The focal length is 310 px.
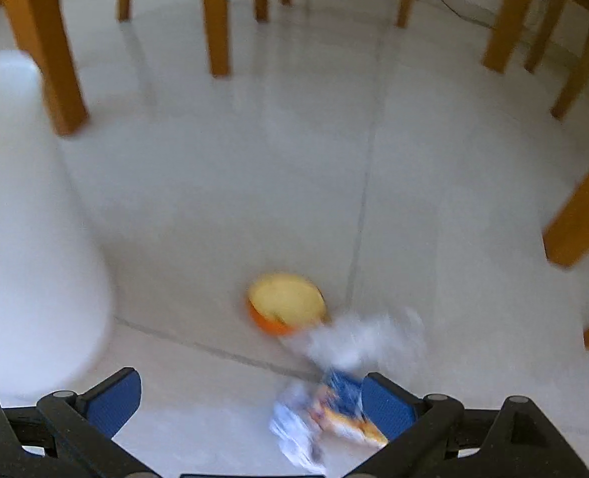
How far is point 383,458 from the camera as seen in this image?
5.8cm

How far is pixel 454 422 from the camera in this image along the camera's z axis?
72mm

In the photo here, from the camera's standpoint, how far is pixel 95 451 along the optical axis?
0.159 feet

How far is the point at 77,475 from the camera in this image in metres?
0.04

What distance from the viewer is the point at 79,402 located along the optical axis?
0.07m

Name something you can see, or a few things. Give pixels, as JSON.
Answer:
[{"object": "crumpled white tissue", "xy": [364, 338]}, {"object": "blue-and-orange wrapper", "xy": [329, 418]}]

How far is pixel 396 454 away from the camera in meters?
0.06

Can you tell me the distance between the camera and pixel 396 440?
6.5 centimetres

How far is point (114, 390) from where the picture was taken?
0.290 feet
